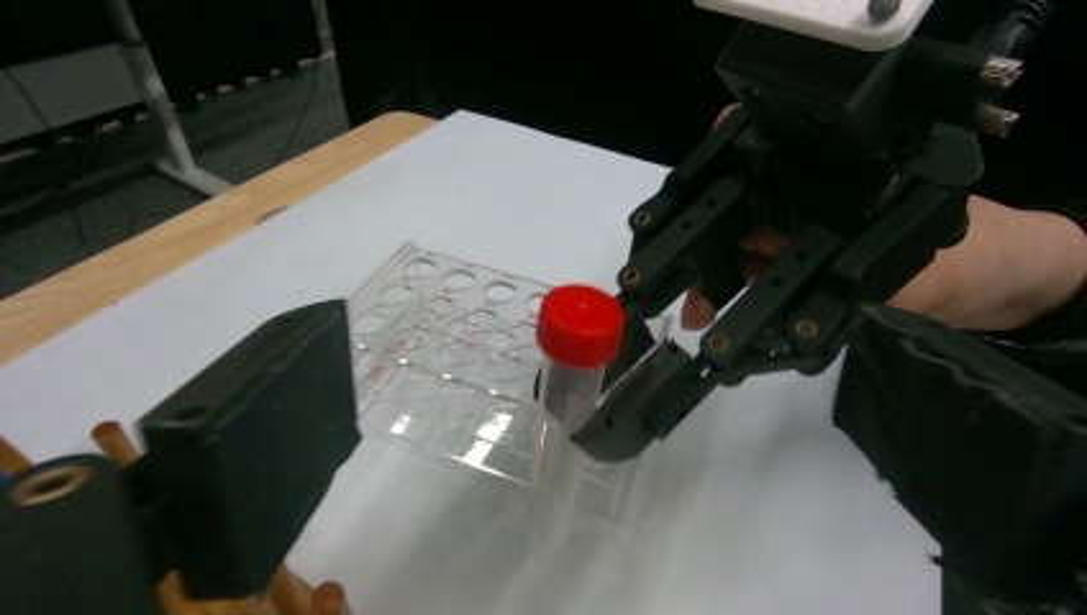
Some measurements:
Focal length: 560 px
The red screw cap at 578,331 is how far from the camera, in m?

0.131m

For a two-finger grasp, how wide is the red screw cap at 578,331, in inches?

0.8in

